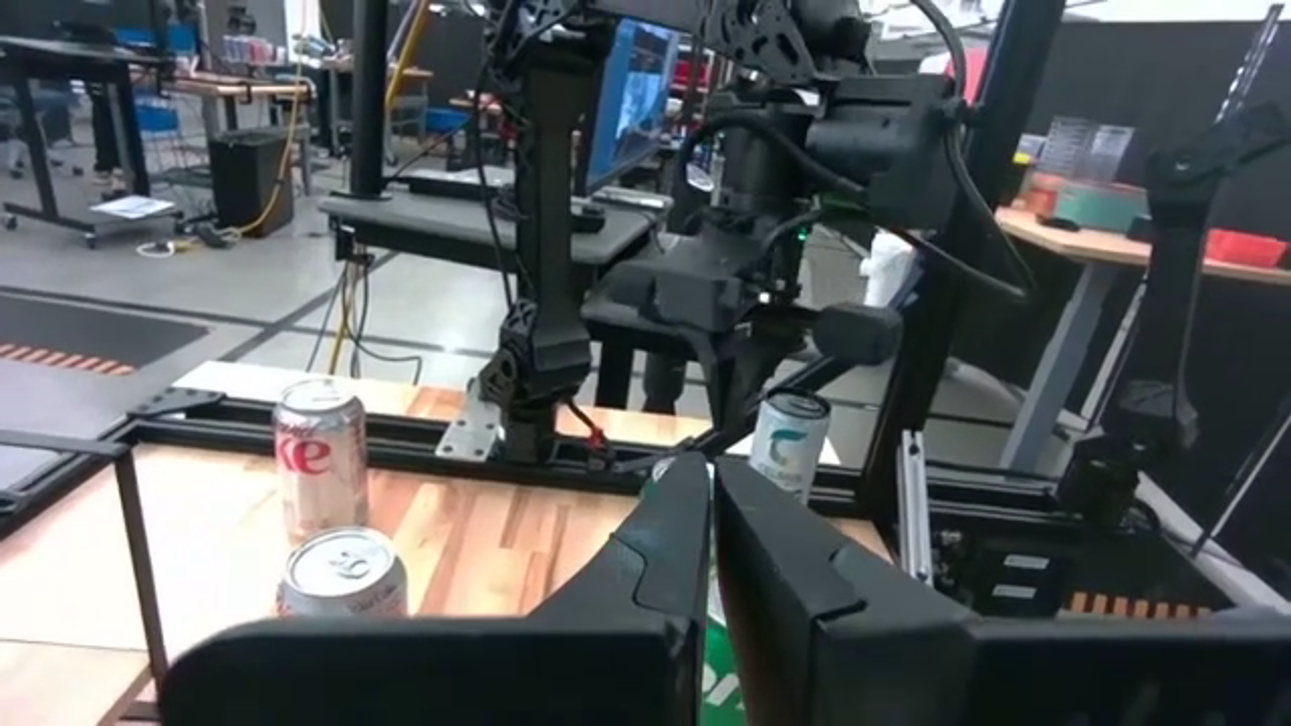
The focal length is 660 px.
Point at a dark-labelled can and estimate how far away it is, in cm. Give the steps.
Pixel: (791, 432)
Edge pixels: (754, 430), (822, 451)
Size in pixels = √((822 − 754)² + (451 − 430)²) = 71 px
Physical size ≈ 5.7 cm
Depth = focal length × physical size / size in pixels = 660 × 5.7 / 71 = 53.0 cm
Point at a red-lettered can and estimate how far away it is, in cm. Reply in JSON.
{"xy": [319, 446], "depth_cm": 49.5}
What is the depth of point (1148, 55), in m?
2.595
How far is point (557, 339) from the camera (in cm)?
59.8
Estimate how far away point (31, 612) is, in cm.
43.1
